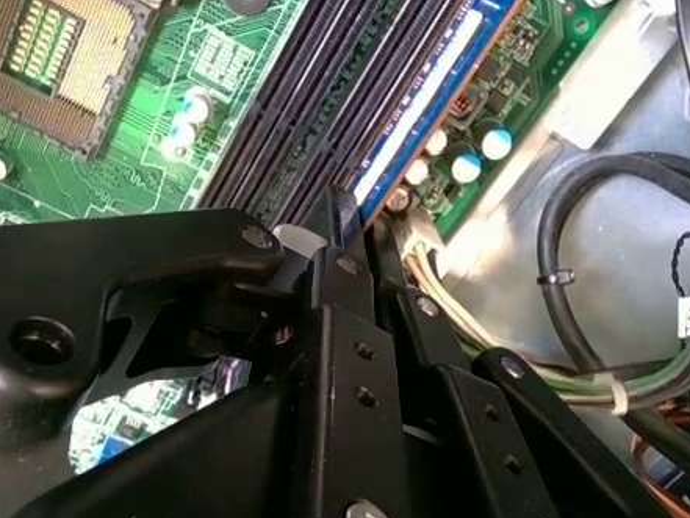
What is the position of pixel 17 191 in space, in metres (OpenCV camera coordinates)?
(-0.090, -0.018, 0.165)

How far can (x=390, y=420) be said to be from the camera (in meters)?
0.081

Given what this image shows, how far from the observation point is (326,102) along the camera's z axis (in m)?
0.156

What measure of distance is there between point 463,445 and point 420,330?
33 millimetres

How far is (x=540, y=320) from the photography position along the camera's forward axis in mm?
210

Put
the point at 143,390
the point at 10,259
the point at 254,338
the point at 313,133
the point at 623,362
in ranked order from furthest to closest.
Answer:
the point at 623,362, the point at 143,390, the point at 313,133, the point at 254,338, the point at 10,259

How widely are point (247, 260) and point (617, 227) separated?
5.41 inches

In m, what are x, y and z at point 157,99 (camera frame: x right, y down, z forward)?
(-0.048, -0.041, 0.156)

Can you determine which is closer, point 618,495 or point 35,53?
point 618,495

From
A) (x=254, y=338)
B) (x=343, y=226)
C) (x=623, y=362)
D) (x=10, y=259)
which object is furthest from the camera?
(x=623, y=362)

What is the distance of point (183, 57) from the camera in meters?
0.152

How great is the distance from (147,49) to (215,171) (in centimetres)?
3.4

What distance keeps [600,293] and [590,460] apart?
120 mm

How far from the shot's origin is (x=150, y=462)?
66 millimetres

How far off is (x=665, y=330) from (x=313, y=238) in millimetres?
146

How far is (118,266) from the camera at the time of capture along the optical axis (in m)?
0.085

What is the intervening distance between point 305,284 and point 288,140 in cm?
5.8

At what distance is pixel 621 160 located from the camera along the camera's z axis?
0.181m

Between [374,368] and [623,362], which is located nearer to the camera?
[374,368]

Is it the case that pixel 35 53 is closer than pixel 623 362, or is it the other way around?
pixel 35 53

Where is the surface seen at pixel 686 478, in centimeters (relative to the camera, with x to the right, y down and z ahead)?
(11.2, 7.2, 20.7)

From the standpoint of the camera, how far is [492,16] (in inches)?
5.08

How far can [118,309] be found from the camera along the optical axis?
0.278 ft
